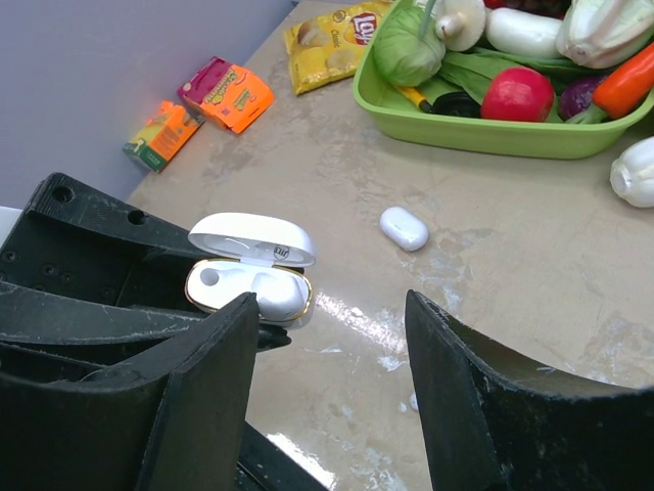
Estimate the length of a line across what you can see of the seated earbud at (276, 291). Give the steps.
Real size ≈ 1.9 cm
Endpoints: (271, 275), (287, 319)
Apparent size = sqrt((287 - 271)^2 + (319 - 275)^2) = 47 px
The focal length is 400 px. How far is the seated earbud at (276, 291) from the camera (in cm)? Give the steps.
Depth = focal length * real size / apparent size = 400 * 1.9 / 47 = 16.2 cm
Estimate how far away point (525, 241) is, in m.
0.46
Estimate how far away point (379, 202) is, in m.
0.54
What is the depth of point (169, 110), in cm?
70.4
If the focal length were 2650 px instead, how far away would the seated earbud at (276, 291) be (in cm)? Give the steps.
Depth = focal length * real size / apparent size = 2650 * 1.9 / 47 = 107.1 cm
